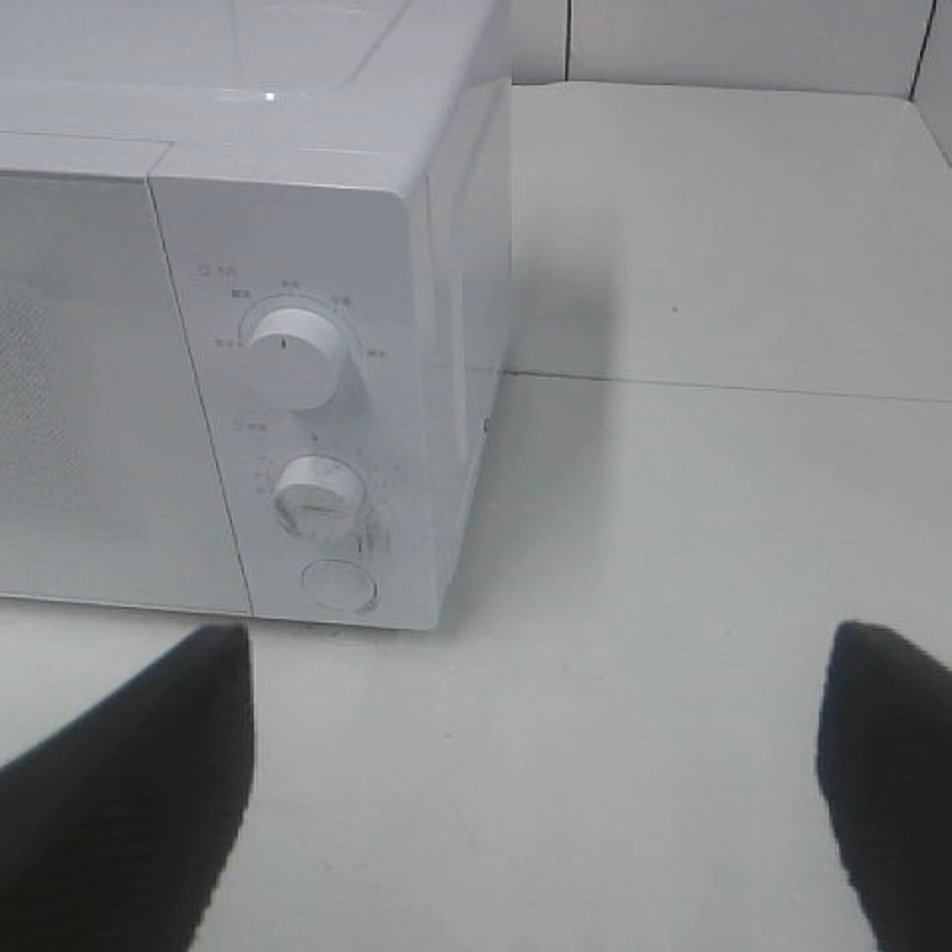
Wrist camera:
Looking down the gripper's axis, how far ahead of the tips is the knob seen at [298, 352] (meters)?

It's 0.26 meters.

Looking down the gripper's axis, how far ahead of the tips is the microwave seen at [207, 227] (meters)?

It's 0.26 meters.

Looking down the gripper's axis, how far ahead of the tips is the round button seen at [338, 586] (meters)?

It's 0.32 meters.

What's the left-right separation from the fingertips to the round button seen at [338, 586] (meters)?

0.09 meters to the left to line up with the round button seen at [338, 586].

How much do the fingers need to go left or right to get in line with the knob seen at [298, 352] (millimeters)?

Close to 84 millimeters to the left.

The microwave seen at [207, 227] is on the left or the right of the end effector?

From what I can see, left.

